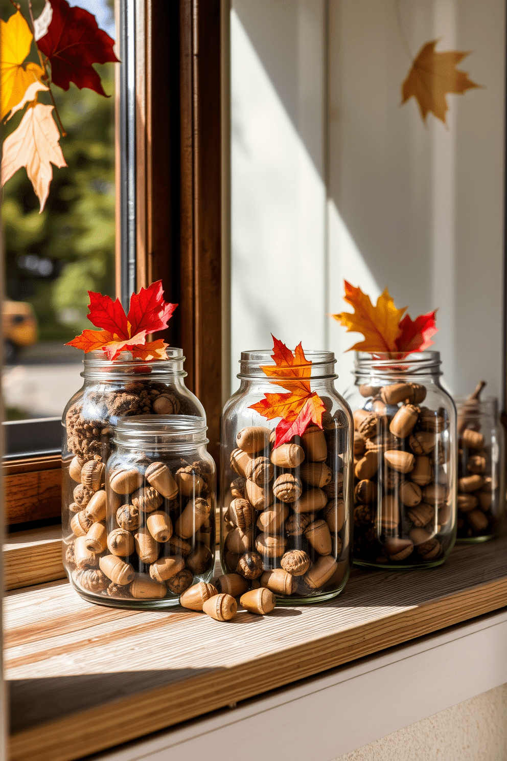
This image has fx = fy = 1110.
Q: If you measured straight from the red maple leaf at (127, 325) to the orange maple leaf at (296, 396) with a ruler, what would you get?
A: Roughly 12.6 cm
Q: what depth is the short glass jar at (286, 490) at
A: Roughly 70.1 cm
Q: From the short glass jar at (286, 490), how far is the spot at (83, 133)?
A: Roughly 31.5 cm
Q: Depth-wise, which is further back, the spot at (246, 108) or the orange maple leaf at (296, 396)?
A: The spot at (246, 108)
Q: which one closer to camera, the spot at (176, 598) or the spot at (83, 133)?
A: The spot at (176, 598)
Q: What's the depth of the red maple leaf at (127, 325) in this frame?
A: Roughly 74.4 cm
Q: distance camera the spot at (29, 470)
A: Roughly 79.7 cm
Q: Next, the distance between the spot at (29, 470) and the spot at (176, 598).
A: Roughly 16.1 cm
